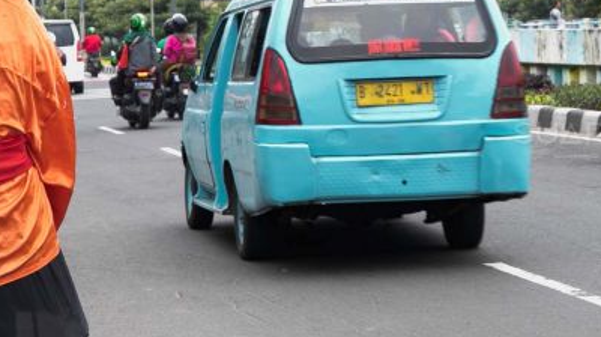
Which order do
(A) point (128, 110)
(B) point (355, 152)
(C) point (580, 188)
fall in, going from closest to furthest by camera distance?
(B) point (355, 152)
(C) point (580, 188)
(A) point (128, 110)

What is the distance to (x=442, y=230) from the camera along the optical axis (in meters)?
10.8

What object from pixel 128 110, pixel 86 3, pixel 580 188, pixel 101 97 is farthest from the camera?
pixel 86 3

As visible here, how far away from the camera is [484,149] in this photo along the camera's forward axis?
884 centimetres

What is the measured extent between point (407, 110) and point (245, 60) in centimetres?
124

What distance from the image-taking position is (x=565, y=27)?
28022 mm

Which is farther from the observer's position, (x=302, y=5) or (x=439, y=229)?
(x=439, y=229)

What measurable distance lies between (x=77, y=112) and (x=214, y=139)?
20177 millimetres

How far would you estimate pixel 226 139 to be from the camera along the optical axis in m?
9.89

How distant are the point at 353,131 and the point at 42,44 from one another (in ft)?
14.6

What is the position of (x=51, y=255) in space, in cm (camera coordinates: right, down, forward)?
(-64, 22, 443)

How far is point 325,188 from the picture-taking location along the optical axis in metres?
8.71

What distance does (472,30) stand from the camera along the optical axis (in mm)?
9099

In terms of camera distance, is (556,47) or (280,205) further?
(556,47)

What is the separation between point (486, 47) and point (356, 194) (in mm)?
1065

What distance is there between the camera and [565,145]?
18.0 meters

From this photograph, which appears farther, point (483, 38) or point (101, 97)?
point (101, 97)

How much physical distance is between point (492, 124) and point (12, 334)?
4.94 meters

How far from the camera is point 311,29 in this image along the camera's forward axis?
8.99 m

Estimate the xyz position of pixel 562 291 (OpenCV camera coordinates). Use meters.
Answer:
(1.24, 0.58, 8.22)

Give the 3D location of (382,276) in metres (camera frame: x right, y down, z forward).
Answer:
(0.42, 0.55, 8.85)

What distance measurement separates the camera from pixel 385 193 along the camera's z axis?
8.74 metres

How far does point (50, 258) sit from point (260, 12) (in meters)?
5.33
